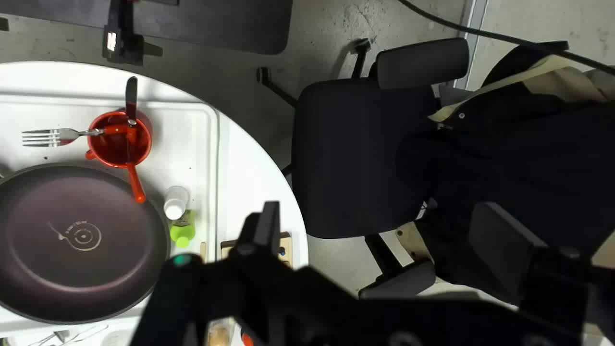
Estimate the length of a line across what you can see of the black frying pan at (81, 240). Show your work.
Physical size ≈ 28.4 cm
Edges: (84, 167), (84, 322)
Apparent size = 322 - 167 = 155 px
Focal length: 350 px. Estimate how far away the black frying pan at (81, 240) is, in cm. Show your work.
Distance = focal length * physical size / apparent size = 350 * 28.4 / 155 = 64.1 cm
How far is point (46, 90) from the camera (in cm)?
57.0
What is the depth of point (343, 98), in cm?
95.3
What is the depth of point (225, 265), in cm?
11.4
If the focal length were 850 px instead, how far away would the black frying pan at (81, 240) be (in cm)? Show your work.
Distance = focal length * physical size / apparent size = 850 * 28.4 / 155 = 155.7 cm
